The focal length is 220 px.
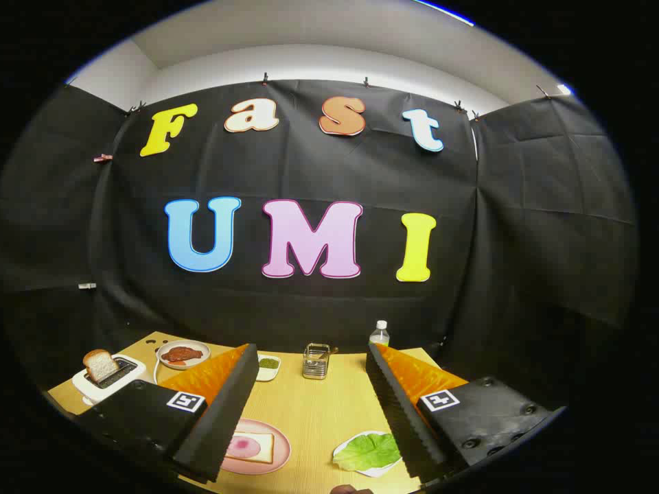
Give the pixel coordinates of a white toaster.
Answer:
(108, 381)

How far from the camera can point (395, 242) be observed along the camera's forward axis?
0.885m

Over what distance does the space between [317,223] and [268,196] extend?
22.4 cm

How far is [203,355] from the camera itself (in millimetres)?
624

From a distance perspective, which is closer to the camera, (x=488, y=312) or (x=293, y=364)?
(x=293, y=364)

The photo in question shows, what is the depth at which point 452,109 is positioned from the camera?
94.2 cm

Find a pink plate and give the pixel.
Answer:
(276, 461)

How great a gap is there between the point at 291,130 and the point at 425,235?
0.769 m

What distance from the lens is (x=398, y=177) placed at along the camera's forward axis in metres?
0.890

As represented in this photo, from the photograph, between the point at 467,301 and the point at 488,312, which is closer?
the point at 488,312

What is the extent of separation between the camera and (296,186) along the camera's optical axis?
83.1 centimetres

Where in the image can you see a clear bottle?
(379,334)

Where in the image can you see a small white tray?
[377, 472]

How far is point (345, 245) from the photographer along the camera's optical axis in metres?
0.851

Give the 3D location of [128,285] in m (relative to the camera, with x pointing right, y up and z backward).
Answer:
(-0.951, -0.195, -0.731)

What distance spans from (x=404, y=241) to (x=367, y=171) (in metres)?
0.359

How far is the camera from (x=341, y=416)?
406 mm

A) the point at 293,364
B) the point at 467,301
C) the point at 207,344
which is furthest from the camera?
the point at 467,301

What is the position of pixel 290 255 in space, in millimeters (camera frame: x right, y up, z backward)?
(-144, -36, -826)

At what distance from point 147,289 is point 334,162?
1.039 meters

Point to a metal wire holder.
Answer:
[316,361]

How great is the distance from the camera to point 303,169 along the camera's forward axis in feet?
2.742
